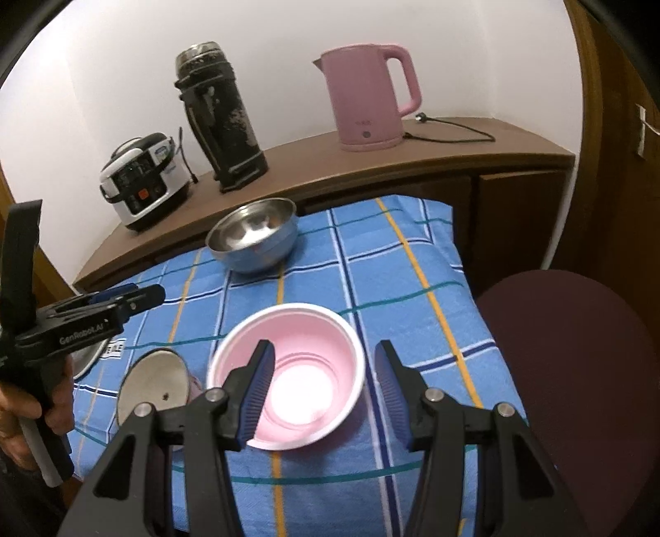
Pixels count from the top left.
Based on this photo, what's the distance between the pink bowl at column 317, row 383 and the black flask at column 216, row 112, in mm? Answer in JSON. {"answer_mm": 475}
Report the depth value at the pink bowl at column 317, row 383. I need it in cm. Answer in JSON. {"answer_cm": 20.4}
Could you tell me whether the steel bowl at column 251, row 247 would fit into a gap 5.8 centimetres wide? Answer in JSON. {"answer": false}
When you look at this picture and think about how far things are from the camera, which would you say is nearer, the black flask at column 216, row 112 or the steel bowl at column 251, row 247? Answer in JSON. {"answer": "steel bowl"}
